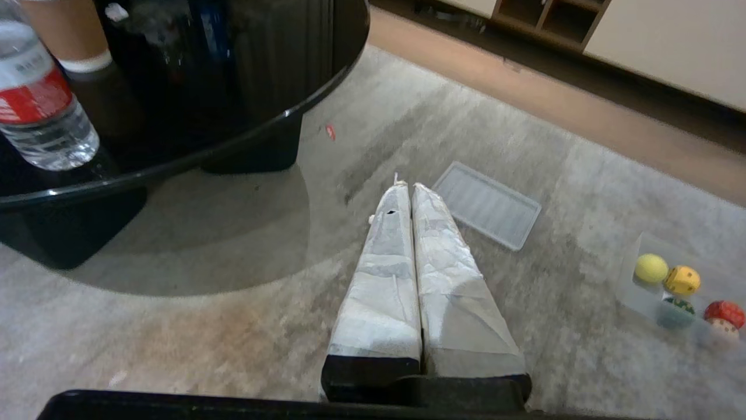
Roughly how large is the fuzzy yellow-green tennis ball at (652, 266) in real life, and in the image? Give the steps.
Physical size ≈ 6.7 cm
Edges: (649, 281), (655, 254)
Apparent size = √((655 - 649)² + (281 - 254)²) = 28 px
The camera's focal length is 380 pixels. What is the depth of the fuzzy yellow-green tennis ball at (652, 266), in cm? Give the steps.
Depth = focal length × physical size / apparent size = 380 × 6.7 / 28 = 90.9 cm
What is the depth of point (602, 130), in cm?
128.0
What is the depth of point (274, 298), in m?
0.77
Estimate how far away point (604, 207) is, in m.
1.04
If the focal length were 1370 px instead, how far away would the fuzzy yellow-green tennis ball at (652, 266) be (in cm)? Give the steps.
Depth = focal length × physical size / apparent size = 1370 × 6.7 / 28 = 327.8 cm
